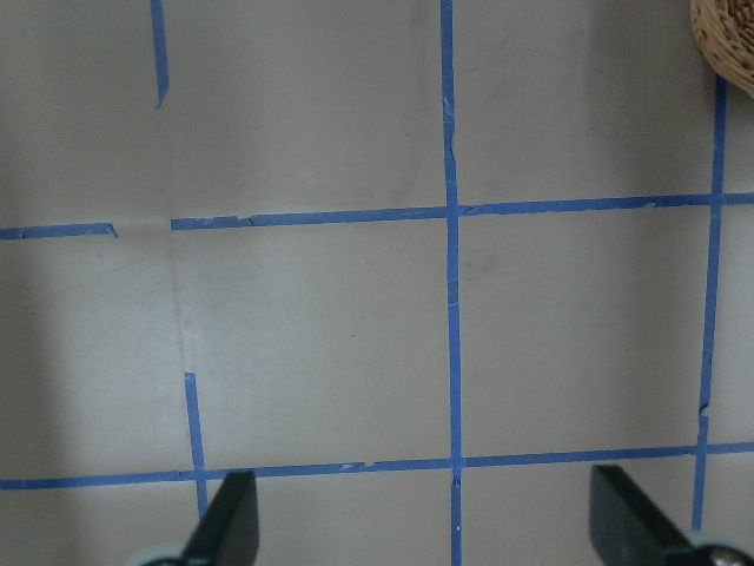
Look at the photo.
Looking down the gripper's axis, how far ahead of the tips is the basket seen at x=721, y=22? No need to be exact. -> 26 centimetres
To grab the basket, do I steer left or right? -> right
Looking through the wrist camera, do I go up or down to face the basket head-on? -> up
